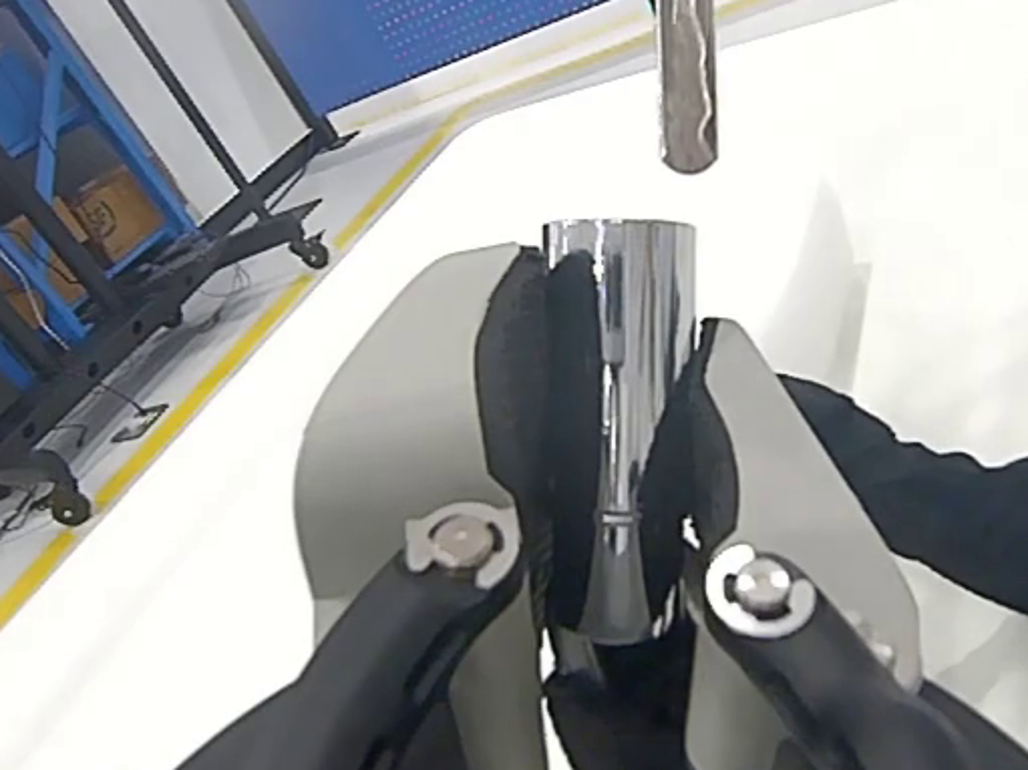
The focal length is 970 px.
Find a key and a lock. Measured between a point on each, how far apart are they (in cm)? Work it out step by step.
Key: at (684, 11), depth ~ 11.4 cm
Lock: at (650, 336), depth ~ 11.2 cm
Gap in the image plane ~ 3.9 cm
Depth gap = 11.4 - 11.2 = 0.2 cm
Straight-line distance = sqrt(gap in the image plane**2 + depth gap**2) = sqrt(3.9**2 + 0.2**2) = 3.9 cm
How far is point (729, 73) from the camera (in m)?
0.602
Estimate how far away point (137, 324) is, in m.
2.429
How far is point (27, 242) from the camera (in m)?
2.678
